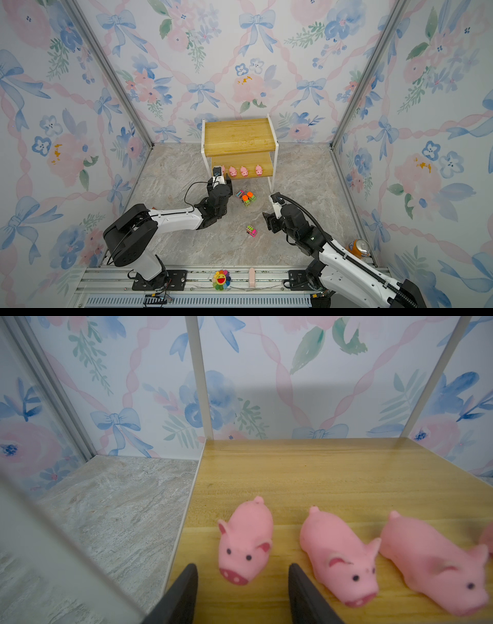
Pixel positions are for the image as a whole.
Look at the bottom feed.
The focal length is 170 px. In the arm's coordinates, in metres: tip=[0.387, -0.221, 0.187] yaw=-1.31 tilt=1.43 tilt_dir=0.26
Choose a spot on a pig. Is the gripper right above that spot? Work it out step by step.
Pig: at (437, 566)
Spot straight below the gripper: (241, 573)
Error right in the image: about 0.098 m
Error up in the image: about -0.004 m
Image right, in the arm's axes = (cos(yaw), sin(yaw)) = (cos(-1.31), sin(-1.31)) = (0.258, -0.966)
Image up, in the arm's axes = (-sin(yaw), cos(yaw)) = (0.966, 0.258)
Move = error right * image right + error up * image up = 0.098 * (0.258, -0.966) + (-0.004) * (0.966, 0.258) = (0.021, -0.096) m
Goal = tip + move = (0.387, -0.221) + (0.021, -0.096) = (0.408, -0.317) m
Distance to move = sqrt(0.021^2 + (-0.096)^2) = 0.098 m
Lined up (within 0.02 m)? 0.098 >= 0.02, so no
